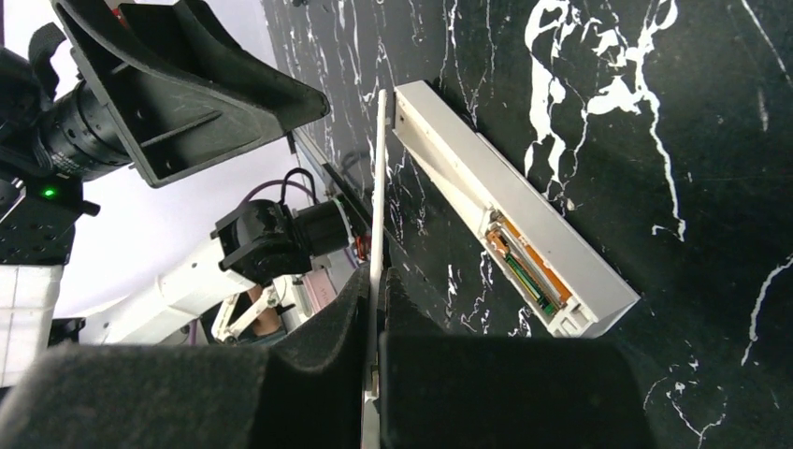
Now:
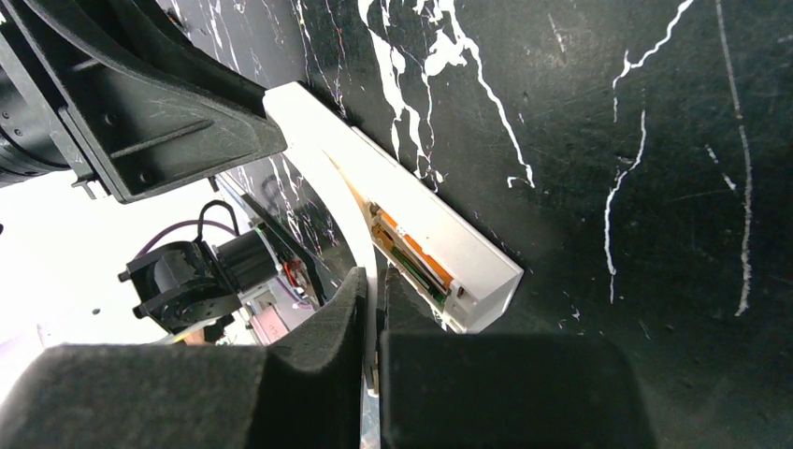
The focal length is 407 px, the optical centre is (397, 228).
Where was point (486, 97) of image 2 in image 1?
[654, 149]
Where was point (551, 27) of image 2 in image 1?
[758, 105]
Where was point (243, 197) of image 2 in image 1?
[324, 166]
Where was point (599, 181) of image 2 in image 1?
[767, 255]
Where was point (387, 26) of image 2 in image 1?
[555, 57]
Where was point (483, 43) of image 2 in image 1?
[667, 100]
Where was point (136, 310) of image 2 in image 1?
[220, 263]
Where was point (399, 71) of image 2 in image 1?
[555, 100]
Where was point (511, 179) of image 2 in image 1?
[657, 227]
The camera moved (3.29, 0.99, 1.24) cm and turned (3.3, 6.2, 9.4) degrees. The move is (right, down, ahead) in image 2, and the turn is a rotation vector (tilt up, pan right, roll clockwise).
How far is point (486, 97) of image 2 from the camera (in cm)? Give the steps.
In image 1: (654, 149)
Lens distortion: small
Without the rotation = (654, 149) rotated by (-3.3, -6.2, -9.4) degrees = (581, 142)
Parallax in x = 581 − 486 = 95 px
Pixels from centre = 581 − 397 = 184 px
Depth = (focal length × move right − pixels from centre × move ahead) / parallax = (407 × 3.29 − 184 × 1.24) / 95 = (1339.03 − 228.16) / 95 = 1110.87 / 95 = 11.7 cm
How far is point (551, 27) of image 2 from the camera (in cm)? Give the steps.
In image 1: (758, 105)
Lens distortion: small
Without the rotation = (758, 105) rotated by (-3.3, -6.2, -9.4) degrees = (661, 91)
Parallax in x = 661 − 551 = 110 px
Pixels from centre = 661 − 397 = 264 px
Depth = (focal length × move right − pixels from centre × move ahead) / parallax = (407 × 3.29 − 264 × 1.24) / 110 = (1339.03 − 327.36) / 110 = 1011.67 / 110 = 9.2 cm
